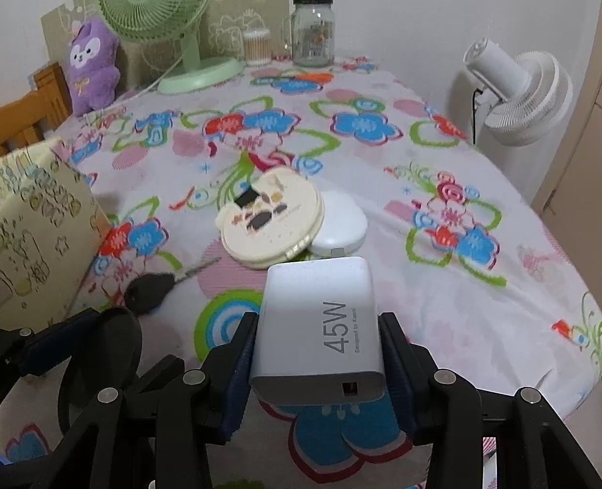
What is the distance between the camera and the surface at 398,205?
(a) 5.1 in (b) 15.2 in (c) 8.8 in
(c)
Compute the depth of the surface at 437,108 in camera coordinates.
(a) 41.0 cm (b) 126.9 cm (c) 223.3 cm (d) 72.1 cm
(d)
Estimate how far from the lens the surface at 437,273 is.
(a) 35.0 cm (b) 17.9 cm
(b)
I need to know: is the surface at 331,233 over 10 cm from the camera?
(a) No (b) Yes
(b)
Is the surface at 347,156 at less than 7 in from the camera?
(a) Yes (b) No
(b)
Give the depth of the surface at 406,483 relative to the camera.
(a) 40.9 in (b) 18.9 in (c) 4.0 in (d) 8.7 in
(c)
